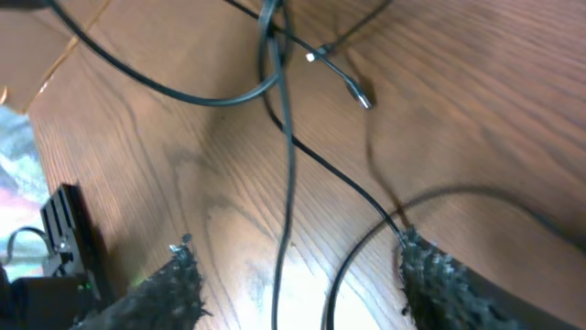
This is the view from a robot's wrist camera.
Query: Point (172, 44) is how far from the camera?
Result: 18.9 inches.
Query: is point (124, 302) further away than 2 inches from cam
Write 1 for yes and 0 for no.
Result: 1
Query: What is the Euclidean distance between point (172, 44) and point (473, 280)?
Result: 20.6 inches.
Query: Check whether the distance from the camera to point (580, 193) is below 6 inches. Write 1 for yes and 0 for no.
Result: 0
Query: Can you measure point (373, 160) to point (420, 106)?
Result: 2.5 inches.
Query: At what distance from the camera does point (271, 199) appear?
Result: 12.0 inches.
